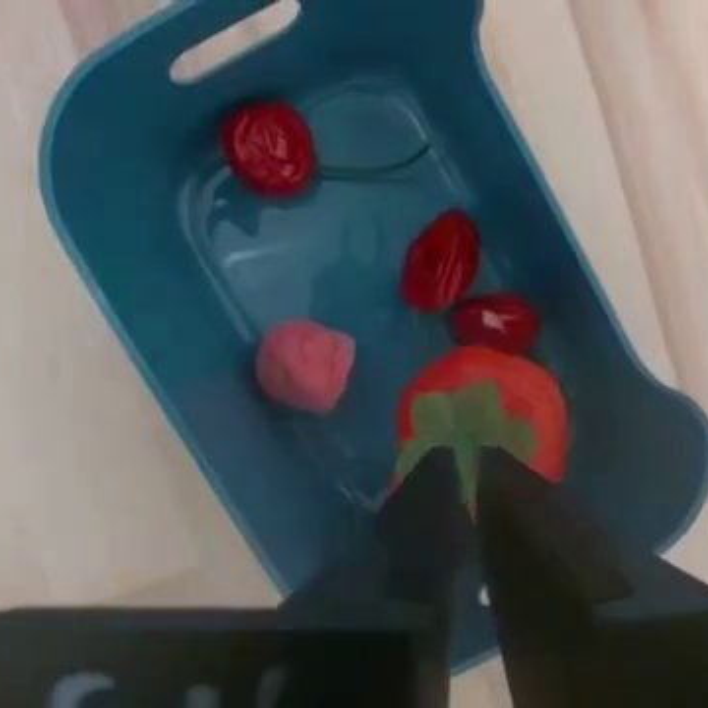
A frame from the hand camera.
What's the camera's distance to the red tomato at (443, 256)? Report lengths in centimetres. Depth: 17.7 cm.
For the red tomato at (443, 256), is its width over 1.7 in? no
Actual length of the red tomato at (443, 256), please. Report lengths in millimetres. Maybe 28 mm.
